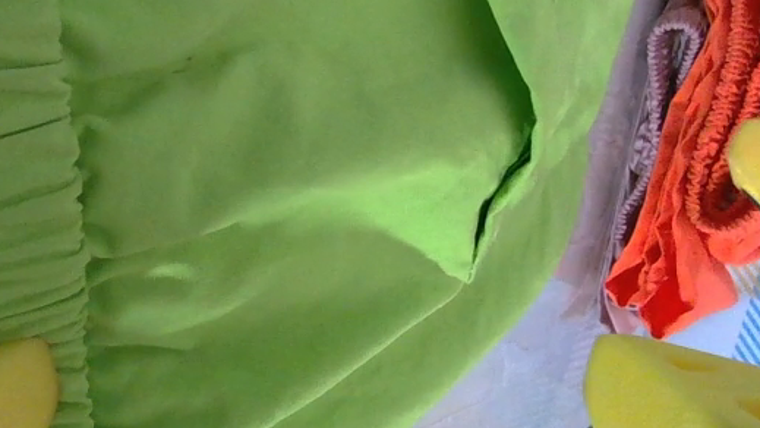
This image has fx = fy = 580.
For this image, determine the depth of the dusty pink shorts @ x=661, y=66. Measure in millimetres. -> 346
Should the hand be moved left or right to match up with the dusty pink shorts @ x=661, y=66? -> right
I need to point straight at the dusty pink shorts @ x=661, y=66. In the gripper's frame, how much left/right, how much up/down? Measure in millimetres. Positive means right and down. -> 213, 35
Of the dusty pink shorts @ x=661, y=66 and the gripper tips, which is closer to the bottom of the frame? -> the gripper tips
